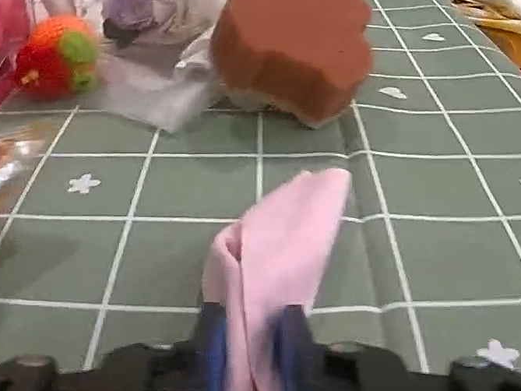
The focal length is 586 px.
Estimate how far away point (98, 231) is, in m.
0.211
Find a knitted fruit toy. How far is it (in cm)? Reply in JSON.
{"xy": [58, 59], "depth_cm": 28.9}
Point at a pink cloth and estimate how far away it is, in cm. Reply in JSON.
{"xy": [274, 257], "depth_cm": 16.0}
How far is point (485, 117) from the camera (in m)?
0.287
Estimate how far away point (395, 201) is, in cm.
22.6
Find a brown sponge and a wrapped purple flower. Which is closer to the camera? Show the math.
Brown sponge: pixel (290, 43), depth: about 25.2 cm
Wrapped purple flower: pixel (151, 5), depth: about 32.5 cm
Compare the depths: 25.2 < 32.5
Closer to the camera: brown sponge
